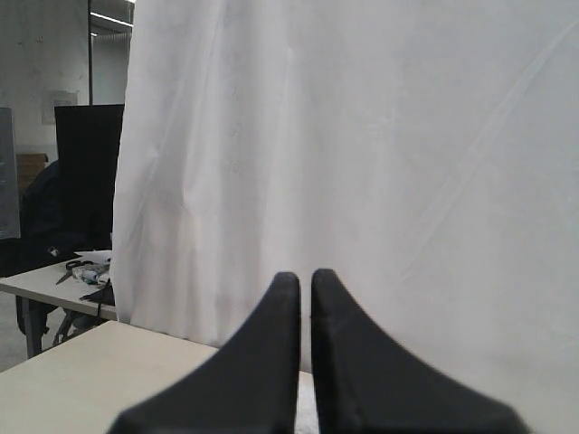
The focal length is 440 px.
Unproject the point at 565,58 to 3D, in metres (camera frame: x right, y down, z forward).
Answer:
(0.410, -0.208, 0.665)

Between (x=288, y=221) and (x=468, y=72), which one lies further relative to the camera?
(x=288, y=221)

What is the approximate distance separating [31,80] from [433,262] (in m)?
4.002

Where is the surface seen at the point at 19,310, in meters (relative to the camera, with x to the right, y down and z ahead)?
(-0.823, 0.342, 1.378)

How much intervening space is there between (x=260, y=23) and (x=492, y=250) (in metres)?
0.578

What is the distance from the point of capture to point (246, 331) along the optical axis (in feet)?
0.275

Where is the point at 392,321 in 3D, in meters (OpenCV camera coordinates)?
(0.193, 0.229, 0.835)

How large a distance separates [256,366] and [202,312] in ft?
3.149

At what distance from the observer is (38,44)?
12.449 ft

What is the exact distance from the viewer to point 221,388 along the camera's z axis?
0.206 ft

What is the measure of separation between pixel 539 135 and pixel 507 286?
24.9 centimetres

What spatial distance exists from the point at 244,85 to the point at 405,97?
30.5 centimetres

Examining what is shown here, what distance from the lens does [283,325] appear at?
86 millimetres

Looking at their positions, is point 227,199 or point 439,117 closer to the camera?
point 439,117

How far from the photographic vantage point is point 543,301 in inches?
28.54

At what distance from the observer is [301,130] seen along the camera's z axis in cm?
84.6

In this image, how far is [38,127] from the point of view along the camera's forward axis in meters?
3.847

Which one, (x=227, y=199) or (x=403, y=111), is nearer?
(x=403, y=111)

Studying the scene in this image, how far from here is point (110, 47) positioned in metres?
4.051

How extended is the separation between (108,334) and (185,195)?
1.292ft

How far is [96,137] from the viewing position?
1577mm
